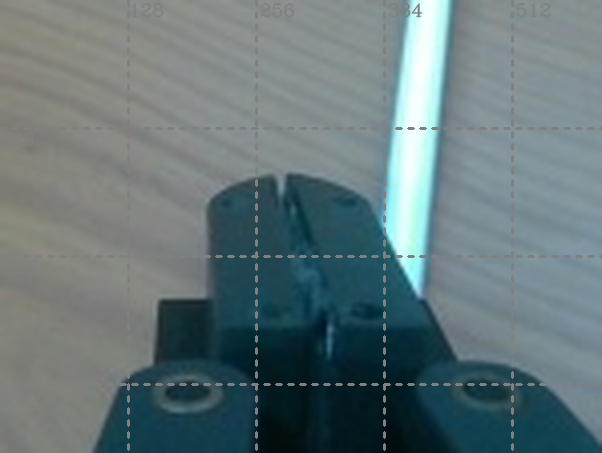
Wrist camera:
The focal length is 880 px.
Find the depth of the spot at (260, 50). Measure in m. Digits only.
0.126
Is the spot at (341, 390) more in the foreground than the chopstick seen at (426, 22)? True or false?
True.
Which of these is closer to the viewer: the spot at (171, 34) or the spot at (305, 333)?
spot at (305, 333)
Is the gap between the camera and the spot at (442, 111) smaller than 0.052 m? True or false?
False.
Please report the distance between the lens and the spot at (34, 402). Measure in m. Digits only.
0.120
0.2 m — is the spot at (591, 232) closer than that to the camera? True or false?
True.
